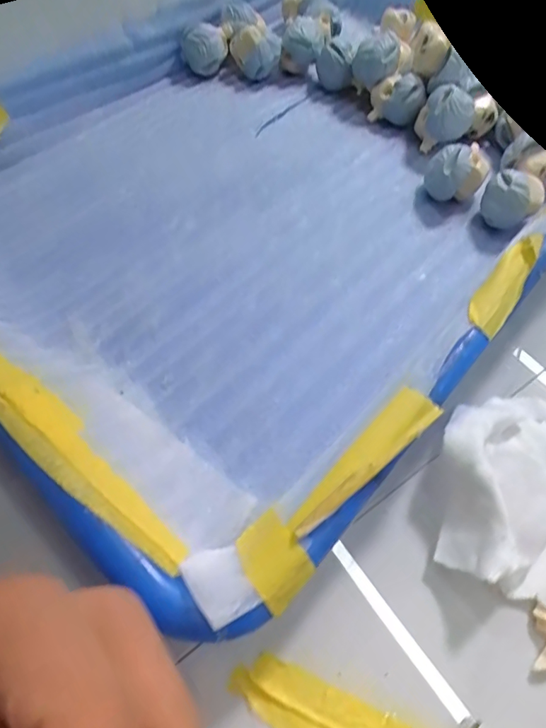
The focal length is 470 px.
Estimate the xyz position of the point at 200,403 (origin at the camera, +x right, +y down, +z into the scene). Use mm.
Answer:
(-26, 14, 170)

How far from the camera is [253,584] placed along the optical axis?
11.8cm

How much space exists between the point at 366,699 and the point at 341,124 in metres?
0.25

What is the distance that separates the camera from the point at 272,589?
0.12 metres

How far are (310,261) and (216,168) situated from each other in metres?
0.07

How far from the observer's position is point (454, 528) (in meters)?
0.14

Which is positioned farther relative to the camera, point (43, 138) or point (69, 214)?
point (43, 138)

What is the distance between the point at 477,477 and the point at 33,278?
18.4 cm

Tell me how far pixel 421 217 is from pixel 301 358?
0.314 ft

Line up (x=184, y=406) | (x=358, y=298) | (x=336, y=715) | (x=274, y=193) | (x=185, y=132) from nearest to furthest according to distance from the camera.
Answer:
(x=336, y=715) < (x=184, y=406) < (x=358, y=298) < (x=274, y=193) < (x=185, y=132)

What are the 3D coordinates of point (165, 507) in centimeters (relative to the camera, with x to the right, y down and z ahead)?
(-3.3, 4.4, 14.3)

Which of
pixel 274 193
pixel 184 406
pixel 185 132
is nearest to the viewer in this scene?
pixel 184 406

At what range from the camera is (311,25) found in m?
0.26

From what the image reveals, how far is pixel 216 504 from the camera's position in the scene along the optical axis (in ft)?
0.49

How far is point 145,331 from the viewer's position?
0.18m

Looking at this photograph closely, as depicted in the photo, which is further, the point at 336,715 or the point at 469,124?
the point at 469,124

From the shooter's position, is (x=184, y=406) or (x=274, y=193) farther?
(x=274, y=193)

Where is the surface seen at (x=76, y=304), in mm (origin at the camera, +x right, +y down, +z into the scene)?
(-81, -25, 193)

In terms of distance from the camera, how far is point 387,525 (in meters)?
0.15

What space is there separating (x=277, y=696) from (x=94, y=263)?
0.17 metres

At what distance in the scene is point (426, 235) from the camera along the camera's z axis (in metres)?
0.21

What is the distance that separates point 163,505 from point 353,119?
22.1cm

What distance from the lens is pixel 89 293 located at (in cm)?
19.4
